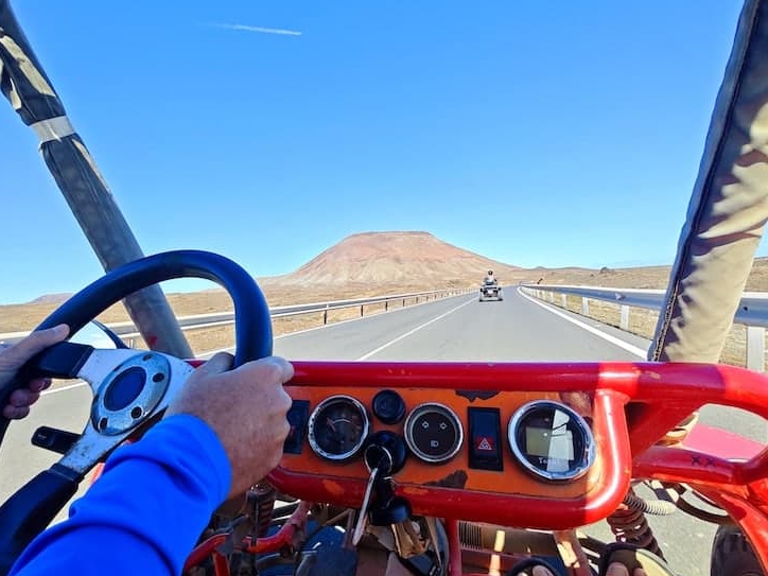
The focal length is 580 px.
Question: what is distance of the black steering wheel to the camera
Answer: 0.570 metres

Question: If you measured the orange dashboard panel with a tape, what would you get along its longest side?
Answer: 0.357 metres

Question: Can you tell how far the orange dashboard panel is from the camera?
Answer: 0.683 metres

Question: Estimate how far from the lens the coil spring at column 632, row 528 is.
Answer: 0.964 metres

